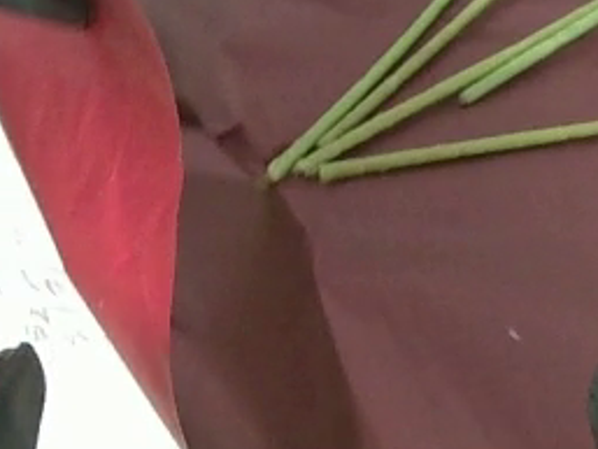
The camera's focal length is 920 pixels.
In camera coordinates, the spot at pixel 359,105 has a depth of 14 in.
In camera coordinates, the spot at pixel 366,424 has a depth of 12 in.
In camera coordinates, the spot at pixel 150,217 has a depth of 7 in.
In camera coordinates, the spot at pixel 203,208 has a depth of 14 in.
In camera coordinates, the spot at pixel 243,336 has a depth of 13 in.
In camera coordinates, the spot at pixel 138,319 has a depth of 7 in.
